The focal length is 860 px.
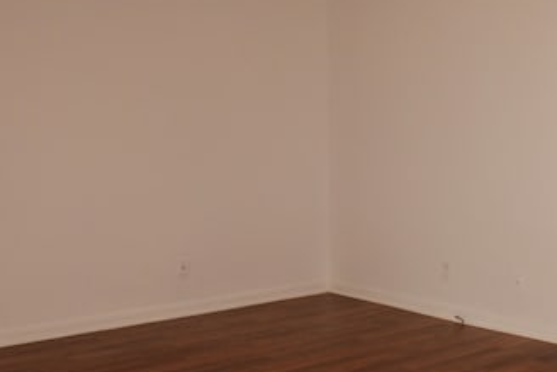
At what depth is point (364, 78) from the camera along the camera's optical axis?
6301 millimetres

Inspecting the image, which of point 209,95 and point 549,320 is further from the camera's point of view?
point 209,95

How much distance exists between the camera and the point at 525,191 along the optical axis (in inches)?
203

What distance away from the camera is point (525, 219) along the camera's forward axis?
5162 mm

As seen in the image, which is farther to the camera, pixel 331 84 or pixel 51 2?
pixel 331 84

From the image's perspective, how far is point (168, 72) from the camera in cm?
584

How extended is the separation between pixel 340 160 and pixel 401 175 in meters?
0.65

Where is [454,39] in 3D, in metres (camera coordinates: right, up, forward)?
(1.15, 0.96, 5.56)

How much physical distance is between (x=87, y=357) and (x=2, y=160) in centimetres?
127

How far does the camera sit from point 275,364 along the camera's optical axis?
4.80m

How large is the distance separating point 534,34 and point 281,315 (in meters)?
2.50

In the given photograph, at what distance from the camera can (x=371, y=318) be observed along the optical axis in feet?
19.0

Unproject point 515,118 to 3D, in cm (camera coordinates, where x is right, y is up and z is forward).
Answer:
(145, 42, 518)

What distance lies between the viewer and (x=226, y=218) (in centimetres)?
616

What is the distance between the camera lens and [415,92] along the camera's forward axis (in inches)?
232

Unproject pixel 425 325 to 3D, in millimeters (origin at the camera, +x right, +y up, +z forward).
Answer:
(952, -903, 5560)

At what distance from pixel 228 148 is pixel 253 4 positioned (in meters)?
1.05

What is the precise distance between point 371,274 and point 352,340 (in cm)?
118

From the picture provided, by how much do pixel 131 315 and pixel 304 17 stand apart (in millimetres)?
2490

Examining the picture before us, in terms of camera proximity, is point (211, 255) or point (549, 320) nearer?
point (549, 320)

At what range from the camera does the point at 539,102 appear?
16.5 ft
